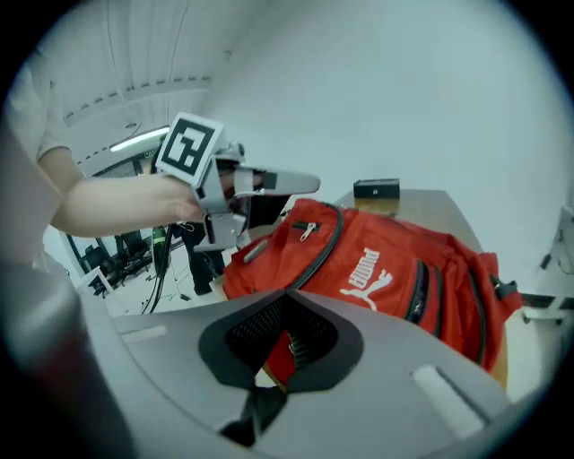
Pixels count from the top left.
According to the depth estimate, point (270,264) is 8 inches from the camera.
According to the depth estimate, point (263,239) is 11 inches from the camera.
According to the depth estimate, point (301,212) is 12 inches from the camera.
